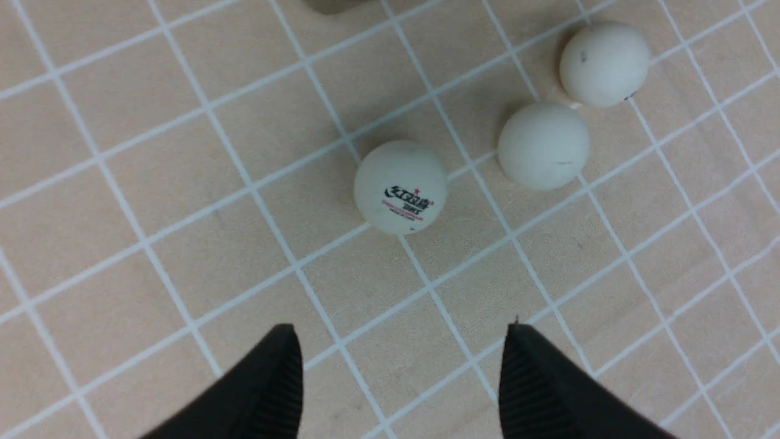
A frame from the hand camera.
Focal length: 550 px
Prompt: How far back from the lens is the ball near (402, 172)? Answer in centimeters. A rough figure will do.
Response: Depth: 21 centimeters.

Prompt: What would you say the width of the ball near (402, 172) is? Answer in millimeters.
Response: Probably around 37 millimeters.

